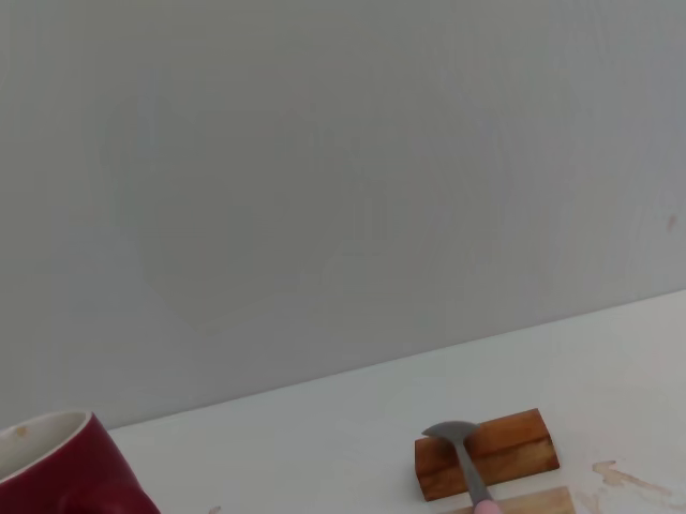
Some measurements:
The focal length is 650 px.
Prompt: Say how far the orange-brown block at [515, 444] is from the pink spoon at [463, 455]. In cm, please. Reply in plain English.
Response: My estimate is 2.4 centimetres.

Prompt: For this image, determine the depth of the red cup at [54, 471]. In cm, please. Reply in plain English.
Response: That's 25.3 centimetres.

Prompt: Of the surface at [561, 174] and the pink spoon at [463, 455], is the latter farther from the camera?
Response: no

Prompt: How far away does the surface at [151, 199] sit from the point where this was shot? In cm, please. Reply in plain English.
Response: Close to 46.9 centimetres.

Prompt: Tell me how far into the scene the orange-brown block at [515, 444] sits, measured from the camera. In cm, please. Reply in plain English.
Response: About 30.1 centimetres from the camera.

